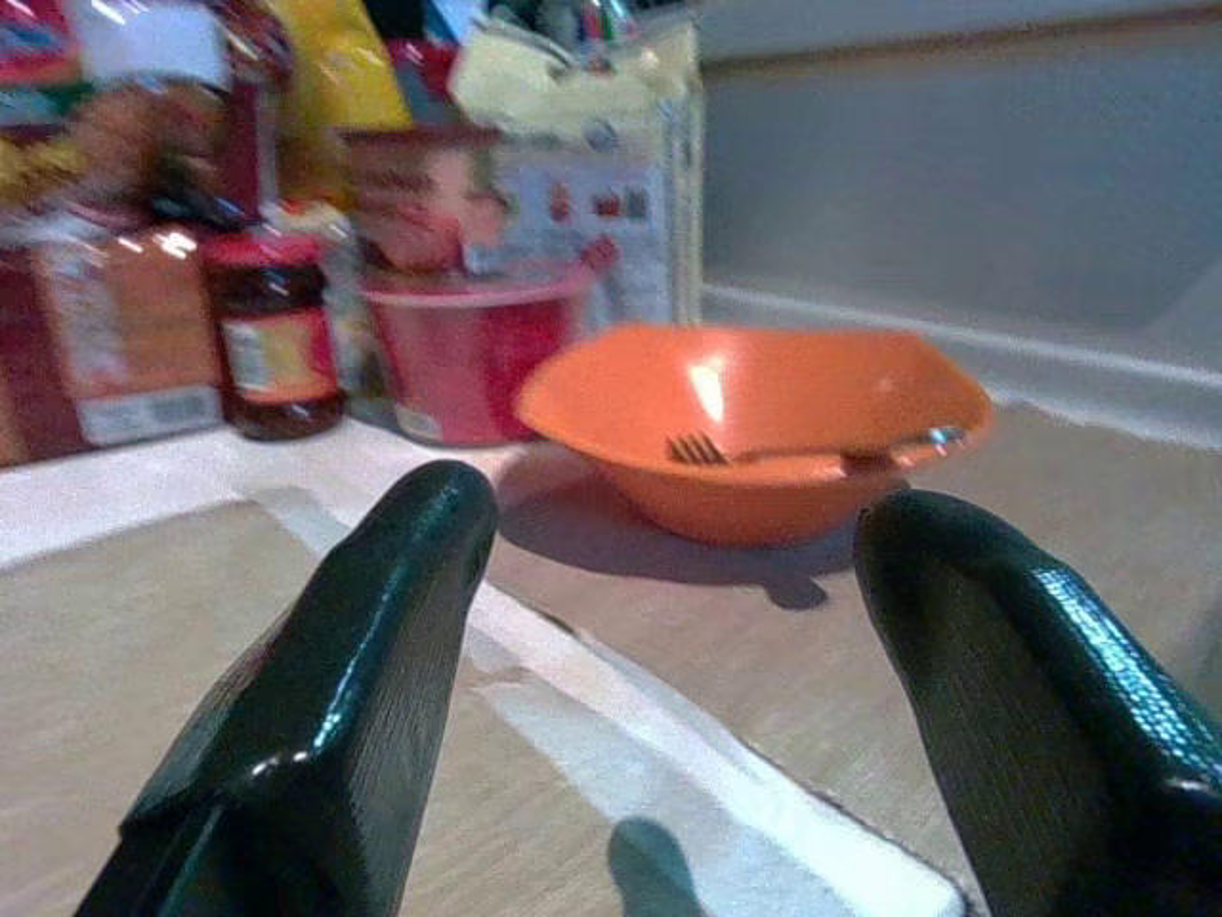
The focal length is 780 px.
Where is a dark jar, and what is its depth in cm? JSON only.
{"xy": [264, 277], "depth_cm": 39.7}
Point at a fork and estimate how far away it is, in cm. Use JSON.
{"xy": [694, 447], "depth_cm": 37.1}
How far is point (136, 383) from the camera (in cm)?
41.2
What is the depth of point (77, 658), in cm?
24.8
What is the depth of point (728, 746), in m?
0.211
